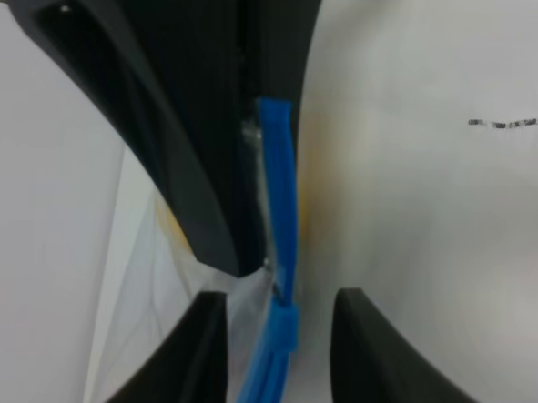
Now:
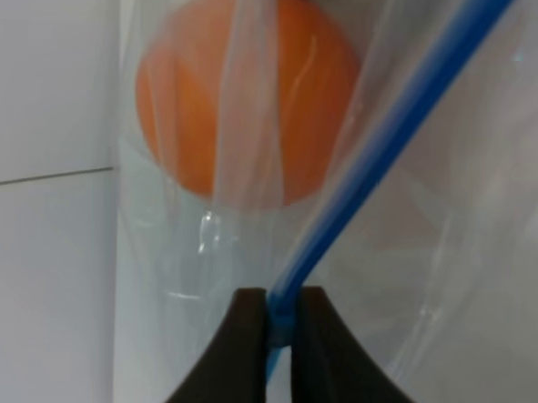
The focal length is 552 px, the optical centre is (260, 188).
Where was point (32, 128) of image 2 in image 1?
out of view
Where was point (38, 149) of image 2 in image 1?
out of view
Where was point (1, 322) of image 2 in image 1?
out of view
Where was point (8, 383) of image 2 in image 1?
out of view
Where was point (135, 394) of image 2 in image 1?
out of view
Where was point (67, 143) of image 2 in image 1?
out of view
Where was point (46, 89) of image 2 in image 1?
out of view
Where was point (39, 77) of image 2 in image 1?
out of view
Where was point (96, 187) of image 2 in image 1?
out of view
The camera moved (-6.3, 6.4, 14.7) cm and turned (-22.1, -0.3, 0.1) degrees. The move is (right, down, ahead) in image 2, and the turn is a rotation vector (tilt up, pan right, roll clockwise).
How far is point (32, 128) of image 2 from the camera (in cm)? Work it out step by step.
Match in image 1: out of view, so can't triangulate
Depth ≈ 33.6 cm
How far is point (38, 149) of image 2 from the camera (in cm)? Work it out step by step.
Match in image 1: out of view, so can't triangulate
Depth ≈ 34.1 cm
